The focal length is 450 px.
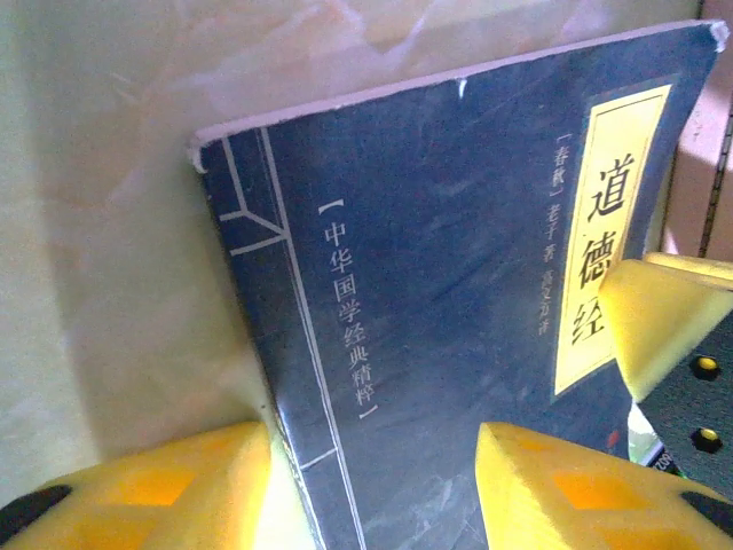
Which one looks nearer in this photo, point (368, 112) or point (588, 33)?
point (368, 112)

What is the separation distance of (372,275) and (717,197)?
0.141 metres

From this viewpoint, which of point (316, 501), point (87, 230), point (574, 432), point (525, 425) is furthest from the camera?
point (574, 432)

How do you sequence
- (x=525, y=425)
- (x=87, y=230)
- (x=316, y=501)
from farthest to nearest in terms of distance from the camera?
(x=525, y=425) → (x=316, y=501) → (x=87, y=230)

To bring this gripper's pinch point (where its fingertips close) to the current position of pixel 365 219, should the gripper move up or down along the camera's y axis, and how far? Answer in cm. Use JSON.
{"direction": "up", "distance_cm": 3.9}

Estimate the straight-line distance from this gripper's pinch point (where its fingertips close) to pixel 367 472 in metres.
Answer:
0.017

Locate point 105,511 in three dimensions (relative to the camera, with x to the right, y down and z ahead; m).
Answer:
(-0.035, 0.032, 0.060)

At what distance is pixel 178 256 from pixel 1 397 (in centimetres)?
3.0

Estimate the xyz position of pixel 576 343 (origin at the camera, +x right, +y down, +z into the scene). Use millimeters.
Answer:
(66, 21, 140)

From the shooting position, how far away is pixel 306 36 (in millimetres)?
70

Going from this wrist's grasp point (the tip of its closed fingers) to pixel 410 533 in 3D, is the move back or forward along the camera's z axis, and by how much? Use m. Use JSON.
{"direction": "forward", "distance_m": 0.027}

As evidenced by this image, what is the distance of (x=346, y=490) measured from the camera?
101mm

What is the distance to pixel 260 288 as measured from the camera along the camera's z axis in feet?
0.239

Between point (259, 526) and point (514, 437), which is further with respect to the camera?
point (259, 526)

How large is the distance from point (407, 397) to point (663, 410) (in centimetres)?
6.9

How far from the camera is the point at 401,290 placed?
3.47 inches

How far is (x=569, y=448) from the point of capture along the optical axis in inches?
2.99

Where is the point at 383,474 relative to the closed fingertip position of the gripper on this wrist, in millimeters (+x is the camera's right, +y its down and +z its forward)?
(3, 18, 11)

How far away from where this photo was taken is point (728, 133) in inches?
5.58

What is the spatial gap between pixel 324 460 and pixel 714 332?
0.316 ft

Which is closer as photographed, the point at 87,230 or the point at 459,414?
the point at 87,230

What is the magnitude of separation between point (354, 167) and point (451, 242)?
2.9cm

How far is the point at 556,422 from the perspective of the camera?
148mm

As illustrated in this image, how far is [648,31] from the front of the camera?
10.0cm

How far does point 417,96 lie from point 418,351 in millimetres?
52

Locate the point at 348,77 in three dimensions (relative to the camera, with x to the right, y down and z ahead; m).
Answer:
(-0.003, -0.033, 0.076)

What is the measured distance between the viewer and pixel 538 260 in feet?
0.367
